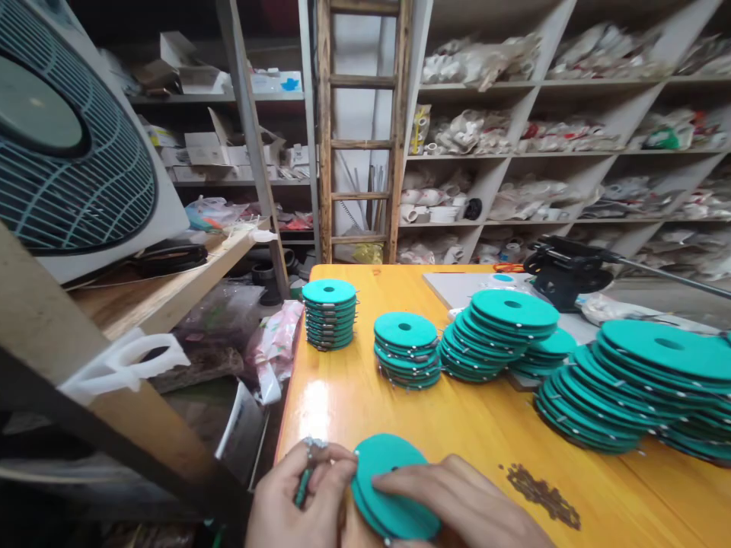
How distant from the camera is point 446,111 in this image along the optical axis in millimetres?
1402

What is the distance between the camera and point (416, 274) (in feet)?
2.30

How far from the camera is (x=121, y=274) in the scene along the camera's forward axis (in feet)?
0.73

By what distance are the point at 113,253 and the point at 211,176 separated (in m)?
1.13

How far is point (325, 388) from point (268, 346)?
144mm

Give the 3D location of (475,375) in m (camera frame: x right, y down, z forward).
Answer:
(0.136, 0.171, 0.335)

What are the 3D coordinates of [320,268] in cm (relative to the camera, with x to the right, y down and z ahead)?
(-13.4, -2.0, 70.6)

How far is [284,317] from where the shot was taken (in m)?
0.48

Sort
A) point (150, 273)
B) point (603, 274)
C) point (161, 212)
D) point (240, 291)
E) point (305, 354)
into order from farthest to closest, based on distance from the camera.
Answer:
point (240, 291) → point (603, 274) → point (305, 354) → point (161, 212) → point (150, 273)

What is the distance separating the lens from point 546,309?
0.30 metres

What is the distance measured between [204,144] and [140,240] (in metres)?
1.05

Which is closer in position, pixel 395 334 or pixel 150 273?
pixel 150 273

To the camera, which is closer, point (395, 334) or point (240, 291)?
point (395, 334)

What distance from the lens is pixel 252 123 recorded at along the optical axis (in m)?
0.37

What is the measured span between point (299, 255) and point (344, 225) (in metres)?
0.37

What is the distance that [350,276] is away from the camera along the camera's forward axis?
0.66 meters

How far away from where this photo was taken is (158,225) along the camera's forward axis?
0.900 ft

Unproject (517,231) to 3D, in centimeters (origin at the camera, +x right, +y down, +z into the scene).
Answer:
(105.4, -39.9, 190.8)

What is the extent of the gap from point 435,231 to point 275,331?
4.966 ft

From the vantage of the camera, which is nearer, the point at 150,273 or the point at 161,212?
the point at 150,273

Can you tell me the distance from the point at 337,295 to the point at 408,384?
176mm

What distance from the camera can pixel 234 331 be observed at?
1.618ft

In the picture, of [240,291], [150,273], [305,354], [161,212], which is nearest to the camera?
[150,273]
